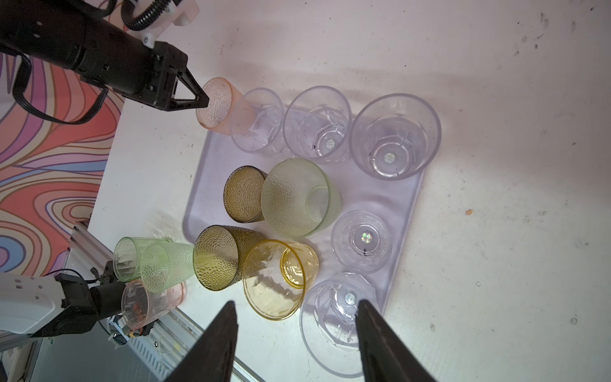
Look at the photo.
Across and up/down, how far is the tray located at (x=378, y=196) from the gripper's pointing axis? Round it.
Right: 0.12 m and down: 0.05 m.
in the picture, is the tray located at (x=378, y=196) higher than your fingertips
Yes.
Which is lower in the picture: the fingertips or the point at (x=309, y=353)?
The point at (x=309, y=353).
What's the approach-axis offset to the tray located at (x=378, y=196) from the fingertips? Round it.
0.19 m.
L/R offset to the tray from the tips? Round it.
Right: 0.12 m.
